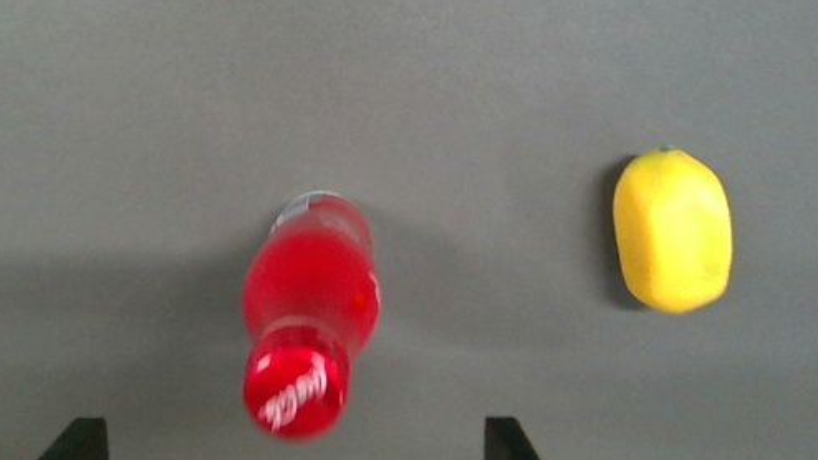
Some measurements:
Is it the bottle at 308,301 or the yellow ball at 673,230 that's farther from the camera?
The yellow ball.
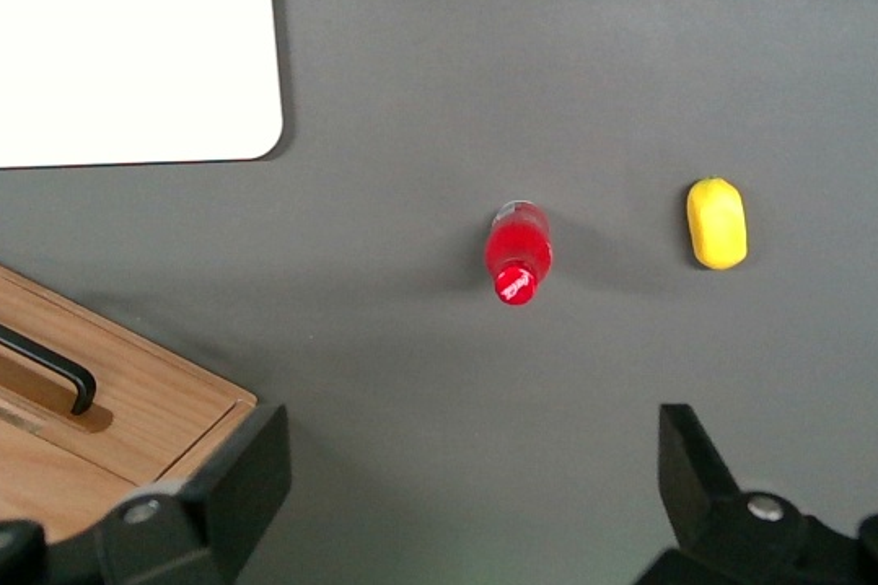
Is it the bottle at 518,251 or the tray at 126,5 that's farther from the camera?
The tray.
